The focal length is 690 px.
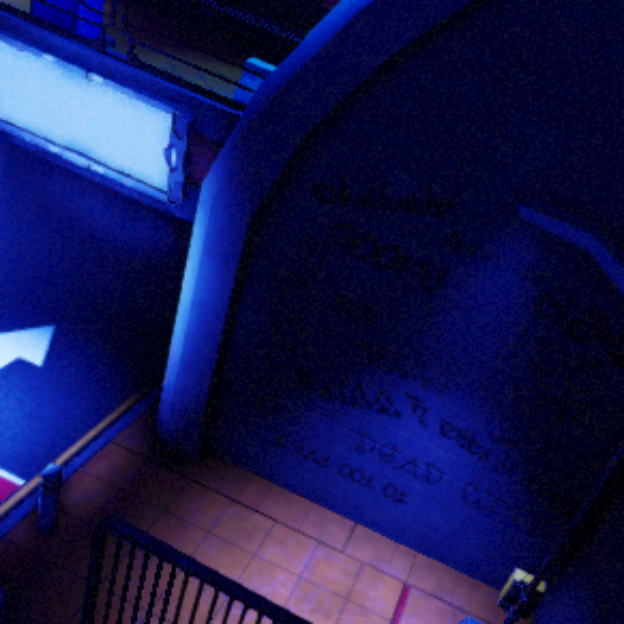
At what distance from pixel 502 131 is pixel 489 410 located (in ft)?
11.7

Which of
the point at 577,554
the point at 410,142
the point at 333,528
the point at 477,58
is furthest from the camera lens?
the point at 333,528

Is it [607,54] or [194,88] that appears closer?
[607,54]

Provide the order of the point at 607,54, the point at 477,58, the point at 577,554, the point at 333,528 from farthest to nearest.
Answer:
the point at 333,528 → the point at 577,554 → the point at 477,58 → the point at 607,54

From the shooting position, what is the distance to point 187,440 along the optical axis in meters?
10.6

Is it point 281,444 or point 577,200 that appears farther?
point 281,444

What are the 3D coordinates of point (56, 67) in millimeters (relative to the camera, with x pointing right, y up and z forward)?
(-3644, 3572, 10753)

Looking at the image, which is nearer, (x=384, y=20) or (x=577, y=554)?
(x=384, y=20)

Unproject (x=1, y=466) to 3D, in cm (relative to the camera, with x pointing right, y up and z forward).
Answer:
(-421, -216, 1009)

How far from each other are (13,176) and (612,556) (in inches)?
468

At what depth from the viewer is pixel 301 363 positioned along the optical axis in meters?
9.58

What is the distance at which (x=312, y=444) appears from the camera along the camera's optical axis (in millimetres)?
10105

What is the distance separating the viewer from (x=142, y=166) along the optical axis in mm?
11090

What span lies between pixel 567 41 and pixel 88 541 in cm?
818

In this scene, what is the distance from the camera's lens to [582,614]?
25.3 ft

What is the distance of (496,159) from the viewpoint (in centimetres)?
744

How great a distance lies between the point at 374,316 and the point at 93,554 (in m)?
4.28

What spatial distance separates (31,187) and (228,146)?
6332mm

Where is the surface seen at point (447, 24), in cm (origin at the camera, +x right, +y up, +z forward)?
(145, 299, 710)

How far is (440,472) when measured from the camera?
9.43 m

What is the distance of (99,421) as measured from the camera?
1125cm

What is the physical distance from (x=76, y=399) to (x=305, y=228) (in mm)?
5236

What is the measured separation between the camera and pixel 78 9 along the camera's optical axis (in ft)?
38.0
